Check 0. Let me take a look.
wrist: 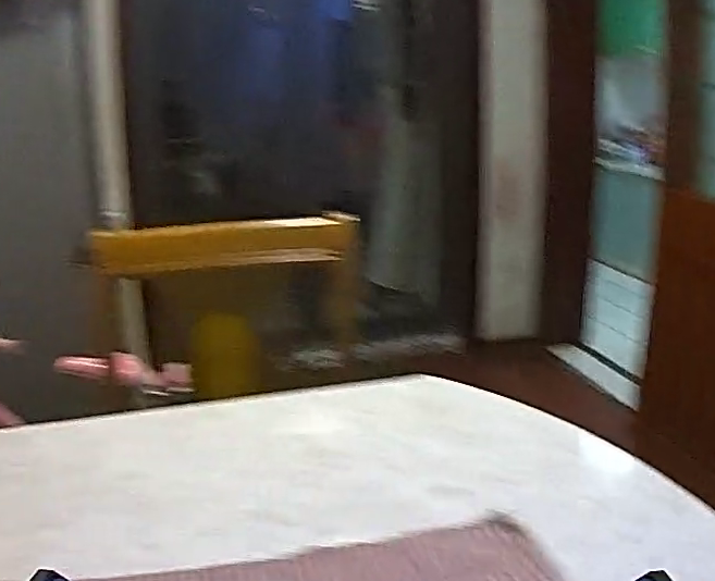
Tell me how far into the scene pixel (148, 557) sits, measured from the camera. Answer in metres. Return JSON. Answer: {"result_m": 0.52}
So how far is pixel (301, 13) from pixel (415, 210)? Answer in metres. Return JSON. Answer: {"result_m": 1.04}
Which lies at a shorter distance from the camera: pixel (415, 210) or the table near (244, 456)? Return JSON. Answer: {"result": "table near (244, 456)"}
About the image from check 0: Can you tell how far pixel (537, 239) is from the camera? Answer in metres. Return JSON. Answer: {"result_m": 3.05}
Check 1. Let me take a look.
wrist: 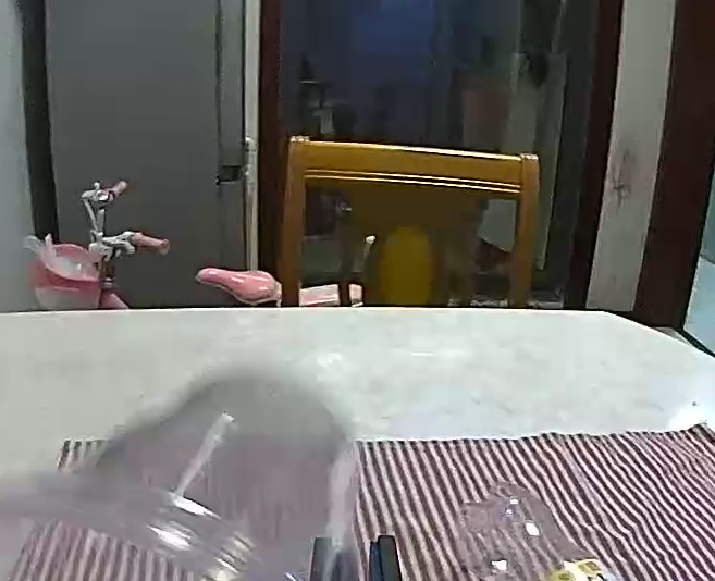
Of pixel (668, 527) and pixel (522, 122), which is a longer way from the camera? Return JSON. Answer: {"result": "pixel (522, 122)"}
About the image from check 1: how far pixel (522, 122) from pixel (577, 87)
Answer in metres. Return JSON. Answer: {"result_m": 0.30}
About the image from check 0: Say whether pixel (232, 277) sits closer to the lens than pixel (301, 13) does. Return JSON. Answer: {"result": true}
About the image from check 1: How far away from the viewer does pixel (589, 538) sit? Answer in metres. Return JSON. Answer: {"result_m": 0.44}
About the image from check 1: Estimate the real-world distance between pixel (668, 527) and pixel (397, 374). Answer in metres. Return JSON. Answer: {"result_m": 0.32}
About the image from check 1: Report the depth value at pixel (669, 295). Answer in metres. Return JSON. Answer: {"result_m": 3.06}
